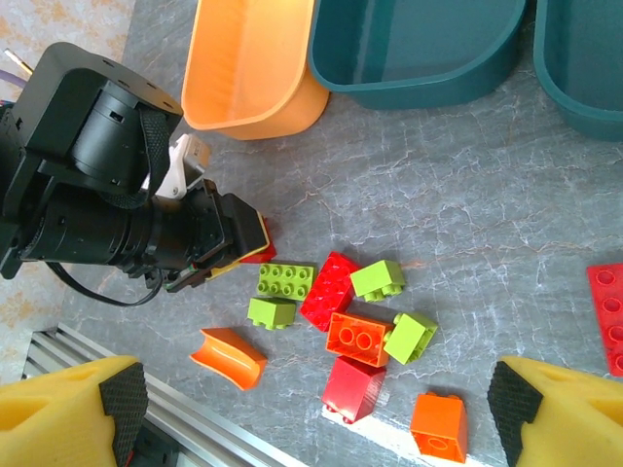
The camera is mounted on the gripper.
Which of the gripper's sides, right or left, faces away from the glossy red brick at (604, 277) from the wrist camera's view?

left

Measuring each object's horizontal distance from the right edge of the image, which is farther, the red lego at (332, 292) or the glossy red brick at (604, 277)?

the red lego

